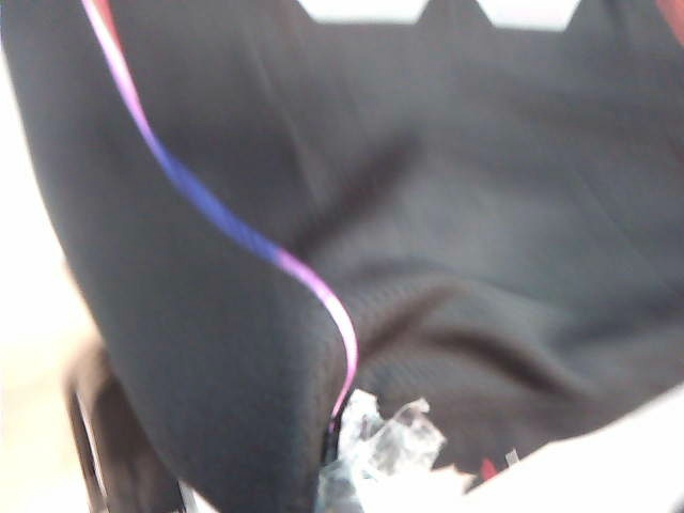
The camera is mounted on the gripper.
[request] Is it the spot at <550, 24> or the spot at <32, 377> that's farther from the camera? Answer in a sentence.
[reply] Comparing the spot at <550, 24> with the spot at <32, 377>, the object at greater depth is the spot at <550, 24>.
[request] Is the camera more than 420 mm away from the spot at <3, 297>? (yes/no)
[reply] No
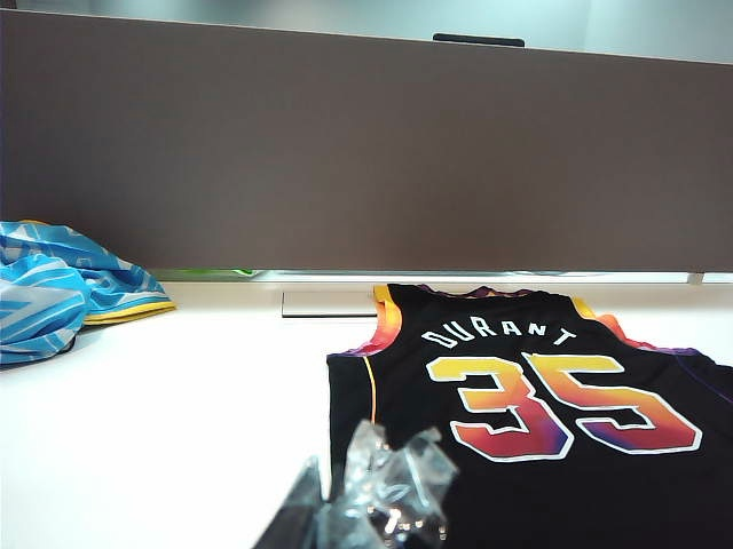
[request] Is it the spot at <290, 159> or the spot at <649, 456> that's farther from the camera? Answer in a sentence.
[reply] Comparing the spot at <290, 159> with the spot at <649, 456>, the object at greater depth is the spot at <290, 159>.
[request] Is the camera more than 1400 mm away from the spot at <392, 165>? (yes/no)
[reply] No
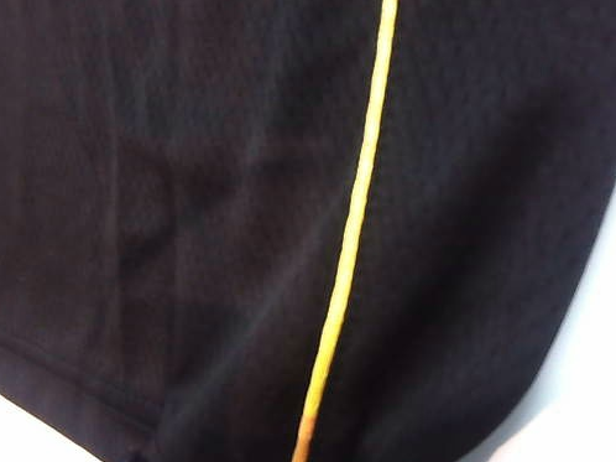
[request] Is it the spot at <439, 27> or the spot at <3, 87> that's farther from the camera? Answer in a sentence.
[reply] Comparing the spot at <439, 27> with the spot at <3, 87>, the object at greater depth is the spot at <3, 87>.
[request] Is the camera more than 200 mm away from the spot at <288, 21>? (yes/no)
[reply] No
